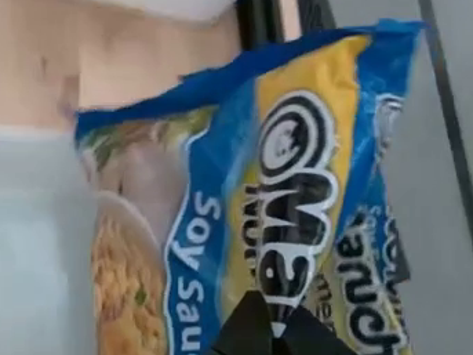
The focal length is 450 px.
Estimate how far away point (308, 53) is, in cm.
10.3
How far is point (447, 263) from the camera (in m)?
1.510
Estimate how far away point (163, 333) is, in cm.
12.9
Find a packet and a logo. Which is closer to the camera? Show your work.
Packet: pixel (230, 165), depth ≈ 11.6 cm
Logo: pixel (298, 136), depth ≈ 9.5 cm
Depths: 9.5 < 11.6
Answer: logo
